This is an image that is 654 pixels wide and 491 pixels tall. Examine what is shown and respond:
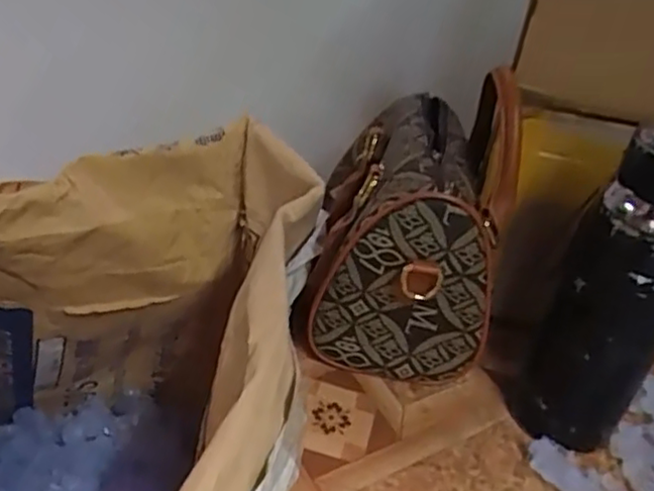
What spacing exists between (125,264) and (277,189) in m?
0.166

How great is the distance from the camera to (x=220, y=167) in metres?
0.678

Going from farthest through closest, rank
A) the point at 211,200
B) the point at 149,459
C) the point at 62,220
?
the point at 149,459
the point at 211,200
the point at 62,220

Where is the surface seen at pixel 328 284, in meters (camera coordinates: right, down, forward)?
(0.001, 0.028, 0.485)

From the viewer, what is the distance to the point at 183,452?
30.85 inches

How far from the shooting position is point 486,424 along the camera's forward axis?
506mm

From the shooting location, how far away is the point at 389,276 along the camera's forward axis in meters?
0.474

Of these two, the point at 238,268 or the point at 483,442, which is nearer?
the point at 483,442

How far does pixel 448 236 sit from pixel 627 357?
0.134 metres

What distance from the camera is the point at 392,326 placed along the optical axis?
49.9 centimetres

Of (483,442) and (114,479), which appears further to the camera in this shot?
(114,479)

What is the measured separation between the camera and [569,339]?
0.490 meters

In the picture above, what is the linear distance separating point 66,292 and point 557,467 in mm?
457

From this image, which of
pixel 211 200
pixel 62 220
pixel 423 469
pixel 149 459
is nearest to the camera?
pixel 423 469

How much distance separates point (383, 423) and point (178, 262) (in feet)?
1.003

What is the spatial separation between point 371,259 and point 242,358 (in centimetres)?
11.5

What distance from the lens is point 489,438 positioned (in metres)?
0.493

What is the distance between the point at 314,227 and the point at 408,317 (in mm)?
129

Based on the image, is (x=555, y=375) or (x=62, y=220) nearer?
(x=555, y=375)

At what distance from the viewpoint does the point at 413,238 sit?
46.1 cm

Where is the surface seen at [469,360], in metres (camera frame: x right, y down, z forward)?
(0.105, 0.085, 0.513)

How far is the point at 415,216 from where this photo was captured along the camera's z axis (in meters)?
0.454

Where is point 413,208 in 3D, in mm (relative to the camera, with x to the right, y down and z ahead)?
(57, -24, 453)
